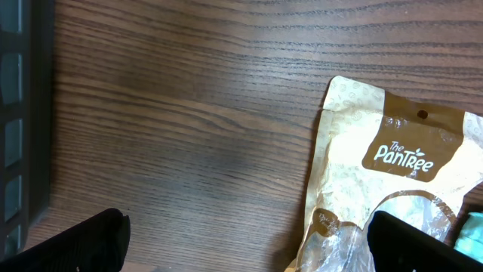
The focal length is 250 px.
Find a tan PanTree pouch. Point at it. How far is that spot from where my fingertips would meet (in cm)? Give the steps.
Where the fingertips would meet: pixel (239, 223), depth ≈ 9.5 cm
Tan PanTree pouch: pixel (398, 162), depth ≈ 19.6 cm
Forward = object depth - fingertip depth = 19.6 - 9.5 = 10.1 cm
Right of the fingertips ≈ 12.7 cm
Down from the fingertips ≈ -1.3 cm
Straight-line distance = √(forward² + right² + down²) = √(10.1² + 12.7² + (-1.3)²) = 16.3 cm
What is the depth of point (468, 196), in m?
0.224
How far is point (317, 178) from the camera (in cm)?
20.5
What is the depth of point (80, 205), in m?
0.210
